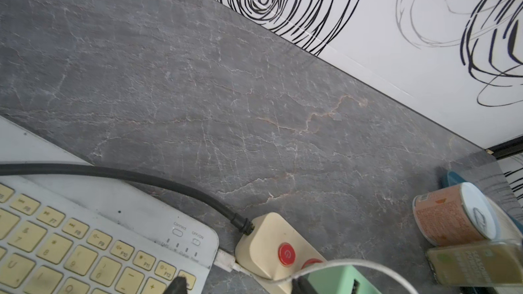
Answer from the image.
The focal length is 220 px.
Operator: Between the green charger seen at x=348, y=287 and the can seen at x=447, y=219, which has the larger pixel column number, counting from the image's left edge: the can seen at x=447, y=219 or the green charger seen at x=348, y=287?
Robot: The can
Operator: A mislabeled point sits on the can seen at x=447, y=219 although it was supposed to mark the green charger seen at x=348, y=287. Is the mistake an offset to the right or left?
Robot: Right
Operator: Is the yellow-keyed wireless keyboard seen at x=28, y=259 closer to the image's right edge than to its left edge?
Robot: No
